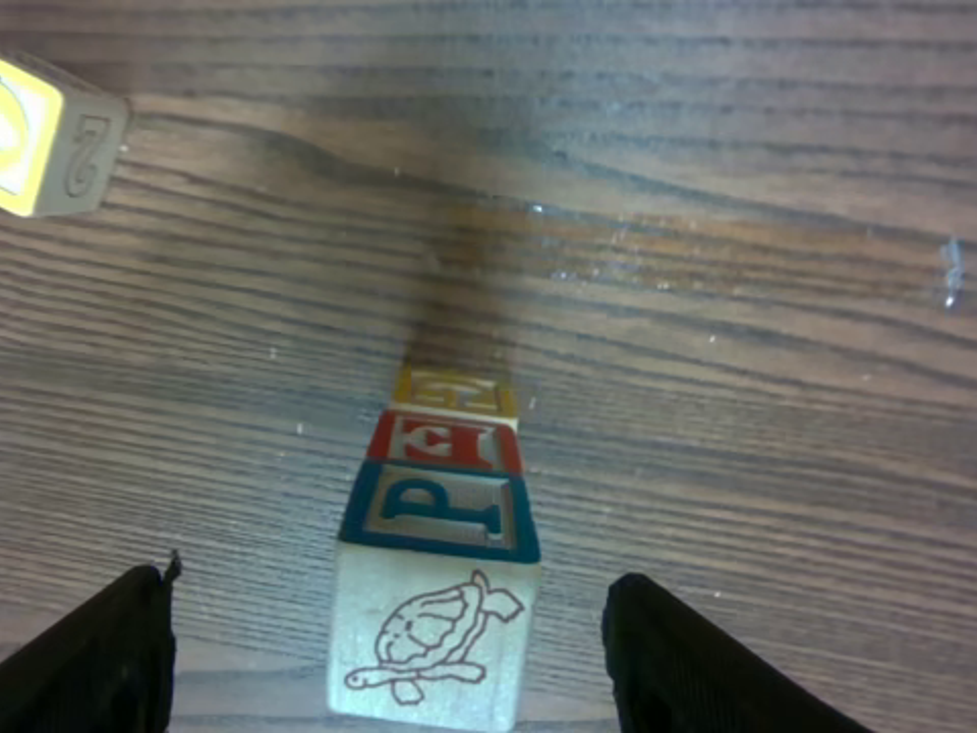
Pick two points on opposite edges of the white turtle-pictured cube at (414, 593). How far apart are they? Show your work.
Physical size ≈ 2.8 cm
Edges: (336, 584), (532, 607)
Apparent size = √((532 - 336)² + (607 - 584)²) = 197 px
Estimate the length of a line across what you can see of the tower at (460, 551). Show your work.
Physical size ≈ 2.8 cm
Edges: (338, 537), (538, 561)
Apparent size = √((538 - 338)² + (561 - 537)²) = 201 px
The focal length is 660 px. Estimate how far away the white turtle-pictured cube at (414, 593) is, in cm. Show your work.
Distance from the camera = focal length · physical size / apparent size = 660 · 2.8 / 197 = 9.4 cm
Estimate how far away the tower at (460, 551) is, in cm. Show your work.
Distance from the camera = focal length · physical size / apparent size = 660 · 2.8 / 201 = 9.2 cm
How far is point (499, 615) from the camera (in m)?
0.094
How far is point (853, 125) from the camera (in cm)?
15.4
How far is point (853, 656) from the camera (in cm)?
19.2
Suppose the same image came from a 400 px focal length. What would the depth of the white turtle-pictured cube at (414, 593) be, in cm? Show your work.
Distance from the camera = focal length · physical size / apparent size = 400 · 2.8 / 197 = 5.7 cm
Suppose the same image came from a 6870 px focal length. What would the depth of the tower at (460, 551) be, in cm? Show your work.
Distance from the camera = focal length · physical size / apparent size = 6870 · 2.8 / 201 = 95.7 cm
